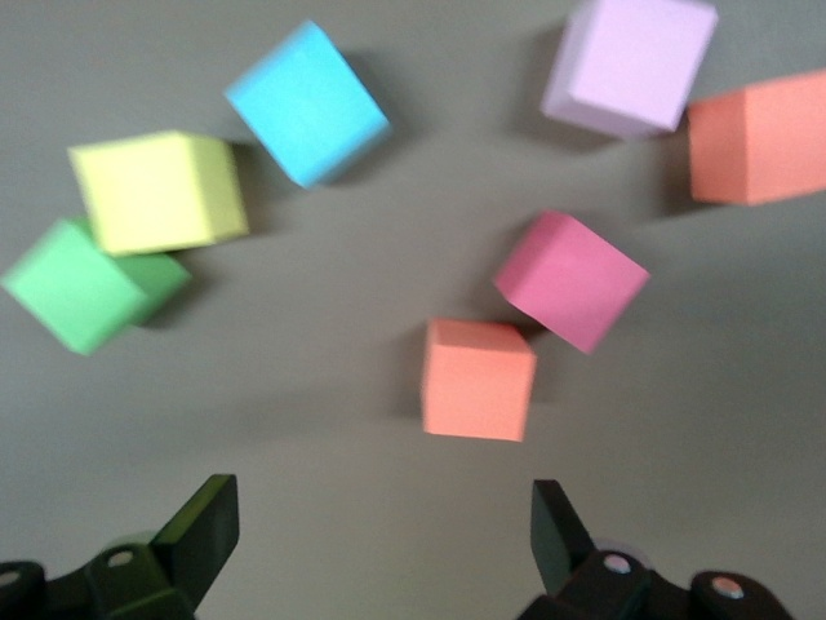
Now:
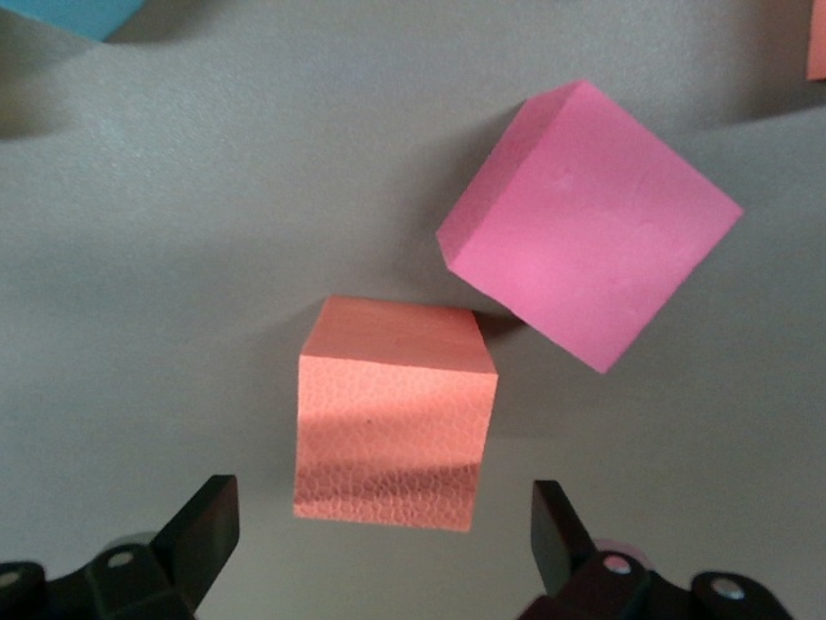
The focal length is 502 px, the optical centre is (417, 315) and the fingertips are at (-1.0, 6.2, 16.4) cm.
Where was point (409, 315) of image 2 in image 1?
[480, 326]
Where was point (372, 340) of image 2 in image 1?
[466, 339]
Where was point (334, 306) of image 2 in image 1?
[440, 322]
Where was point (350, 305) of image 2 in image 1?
[448, 321]
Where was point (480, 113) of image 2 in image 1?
[517, 215]
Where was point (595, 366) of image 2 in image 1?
[584, 350]
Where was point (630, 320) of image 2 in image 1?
[598, 326]
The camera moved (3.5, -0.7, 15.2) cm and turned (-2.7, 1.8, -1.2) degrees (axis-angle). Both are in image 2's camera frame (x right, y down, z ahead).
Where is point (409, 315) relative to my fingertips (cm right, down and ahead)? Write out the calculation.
Same point in image 1: (480, 326)
Lens distortion: small
Without the rotation = (480, 326) rotated by (2.7, -1.8, 1.2) degrees = (464, 303)
Disparity in x = 464 - 409 = 55 px
Pixels from centre = 464 - 417 = 47 px
Depth = (focal length * move right - pixels from centre * move ahead) / disparity = (502 * 3.5 - 47 * 15.2) / 55 = (1757 - 714.4) / 55 = 1042.6 / 55 = 19.0 cm
Right of the camera = (x - centre x) * depth / focal length = (409 - 417) * 19.0 / 502 = -0.3 cm
Down from the camera = (y - centre y) * depth / focal length = (315 - 315) * 19.0 / 502 = 0.0 cm
From the fingertips = (right, down, depth) - fingertips = (-0.3, 0.0, 19.0) - (-1.0, 6.2, 16.4) = (0.7, -6.2, 2.6) cm
If I closed now, would that point be between the fingertips? no
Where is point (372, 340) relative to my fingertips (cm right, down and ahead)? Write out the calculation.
Same point in image 1: (466, 339)
Lens distortion: small
Without the rotation = (466, 339) rotated by (2.7, -1.8, 1.2) degrees = (450, 316)
Disparity in x = 450 - 372 = 78 px
Pixels from centre = 450 - 417 = 33 px
Depth = (focal length * move right - pixels from centre * move ahead) / disparity = (502 * 3.5 - 33 * 15.2) / 78 = (1757 - 501.6) / 78 = 1255.4 / 78 = 16.1 cm
Right of the camera = (x - centre x) * depth / focal length = (372 - 417) * 16.1 / 502 = -1.4 cm
Down from the camera = (y - centre y) * depth / focal length = (340 - 315) * 16.1 / 502 = 0.8 cm
From the fingertips = (right, down, depth) - fingertips = (-1.4, 0.8, 16.1) - (-1.0, 6.2, 16.4) = (-0.4, -5.4, -0.3) cm
If I closed now, would that point be between the fingertips? no
